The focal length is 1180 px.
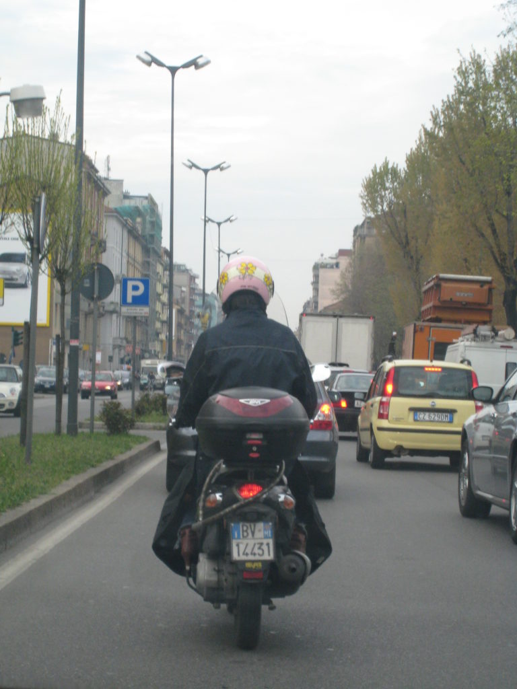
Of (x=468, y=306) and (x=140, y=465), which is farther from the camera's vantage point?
(x=468, y=306)

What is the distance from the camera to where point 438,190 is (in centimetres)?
4519

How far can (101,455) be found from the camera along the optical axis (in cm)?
1495

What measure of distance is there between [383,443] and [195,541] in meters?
11.8

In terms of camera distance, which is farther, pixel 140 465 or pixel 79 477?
pixel 140 465

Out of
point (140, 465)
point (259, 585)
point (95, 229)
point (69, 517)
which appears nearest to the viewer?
point (259, 585)

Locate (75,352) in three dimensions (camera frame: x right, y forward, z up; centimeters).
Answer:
(-303, 1961, -13)

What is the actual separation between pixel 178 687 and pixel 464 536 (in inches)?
218

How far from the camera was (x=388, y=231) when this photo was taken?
193 ft

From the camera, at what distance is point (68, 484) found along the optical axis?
11.5 metres

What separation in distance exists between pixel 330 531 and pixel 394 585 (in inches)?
102

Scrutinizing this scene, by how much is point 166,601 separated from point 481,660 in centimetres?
203

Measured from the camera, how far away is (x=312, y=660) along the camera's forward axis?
543 cm

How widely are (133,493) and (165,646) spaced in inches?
283

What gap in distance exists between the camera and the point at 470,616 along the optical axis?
6.53 meters

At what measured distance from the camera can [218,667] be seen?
206 inches

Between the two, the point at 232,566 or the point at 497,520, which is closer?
the point at 232,566

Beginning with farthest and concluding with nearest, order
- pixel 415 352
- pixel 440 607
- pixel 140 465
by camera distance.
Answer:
pixel 415 352, pixel 140 465, pixel 440 607

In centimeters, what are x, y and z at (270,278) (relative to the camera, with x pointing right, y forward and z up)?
(6, 603, 34)

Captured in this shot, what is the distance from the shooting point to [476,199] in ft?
136

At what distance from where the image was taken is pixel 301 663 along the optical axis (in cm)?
536

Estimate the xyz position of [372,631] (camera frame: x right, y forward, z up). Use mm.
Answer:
(587, 6078, -1478)

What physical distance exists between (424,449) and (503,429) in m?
7.15
